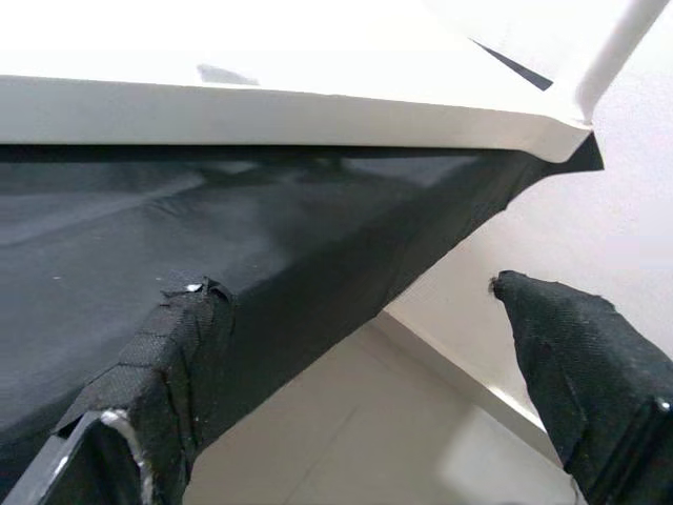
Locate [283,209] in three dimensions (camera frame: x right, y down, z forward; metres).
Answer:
(-0.029, -0.020, 0.235)

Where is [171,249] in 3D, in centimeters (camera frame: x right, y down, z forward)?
(-7.6, 0.2, 19.8)

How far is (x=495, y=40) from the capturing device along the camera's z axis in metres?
0.692

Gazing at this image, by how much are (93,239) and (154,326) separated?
0.140m

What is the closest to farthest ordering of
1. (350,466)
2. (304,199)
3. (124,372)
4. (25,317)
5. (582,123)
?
(124,372) < (25,317) < (304,199) < (582,123) < (350,466)

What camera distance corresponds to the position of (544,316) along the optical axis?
8.5 centimetres

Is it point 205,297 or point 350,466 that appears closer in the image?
point 205,297

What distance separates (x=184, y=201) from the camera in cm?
21.9

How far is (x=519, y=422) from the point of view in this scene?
0.966m

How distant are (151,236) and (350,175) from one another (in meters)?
0.129

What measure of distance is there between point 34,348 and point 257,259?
0.305 ft

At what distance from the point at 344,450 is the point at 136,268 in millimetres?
784

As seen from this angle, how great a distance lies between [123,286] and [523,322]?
15.6 centimetres

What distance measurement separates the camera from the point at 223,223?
0.710 ft

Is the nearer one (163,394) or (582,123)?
(163,394)

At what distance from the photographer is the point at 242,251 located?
20.7 cm

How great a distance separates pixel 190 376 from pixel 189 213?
0.150 metres

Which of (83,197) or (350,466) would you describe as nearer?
(83,197)

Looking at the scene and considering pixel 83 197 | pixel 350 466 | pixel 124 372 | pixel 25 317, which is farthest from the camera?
pixel 350 466

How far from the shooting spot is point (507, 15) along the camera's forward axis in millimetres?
672

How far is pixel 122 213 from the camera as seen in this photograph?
0.674 feet

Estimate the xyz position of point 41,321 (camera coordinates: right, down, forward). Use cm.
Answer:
(-11.1, 2.9, 16.2)

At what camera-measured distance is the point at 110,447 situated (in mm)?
60
